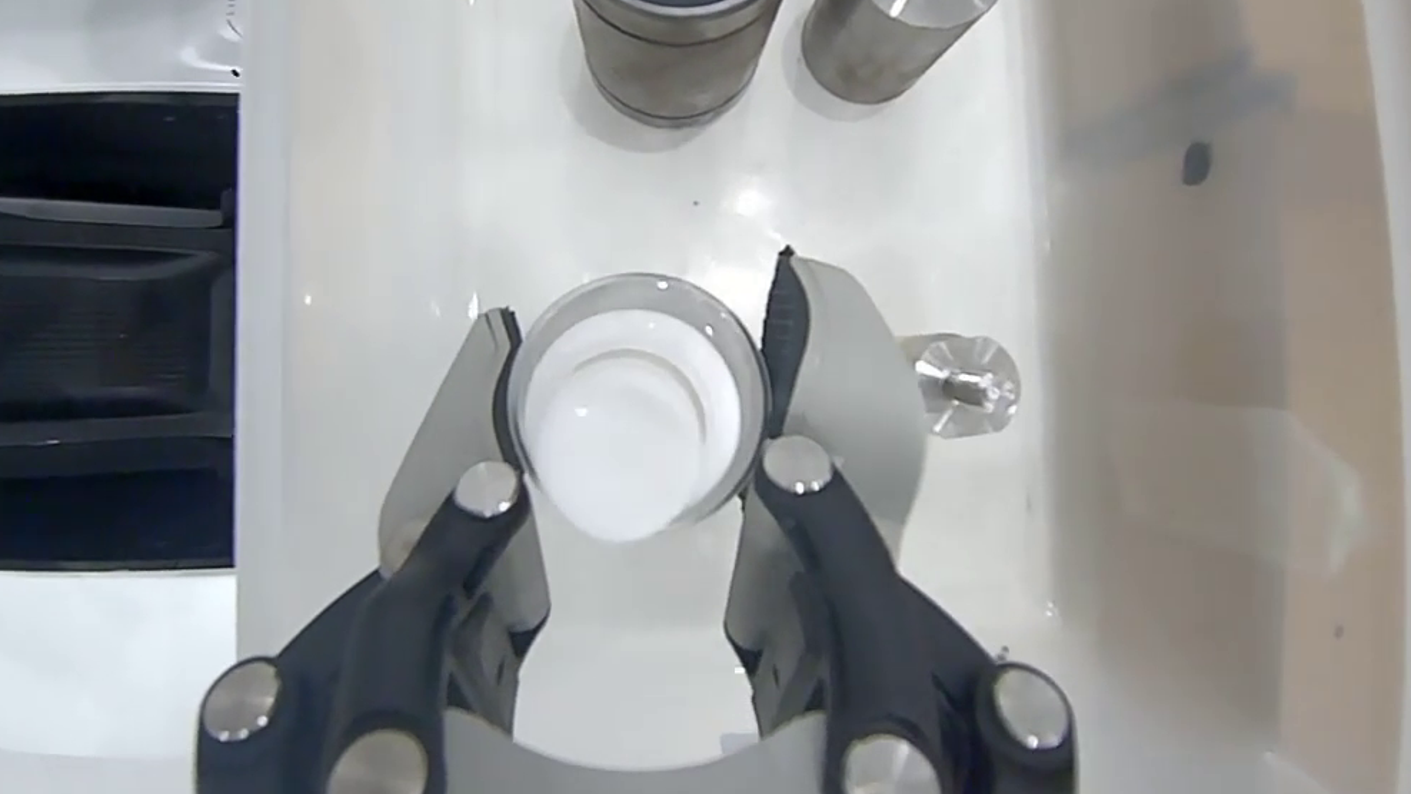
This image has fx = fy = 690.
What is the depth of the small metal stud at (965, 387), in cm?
15.9
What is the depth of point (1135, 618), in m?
0.168
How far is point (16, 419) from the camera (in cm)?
47.2
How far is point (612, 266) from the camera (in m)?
0.199
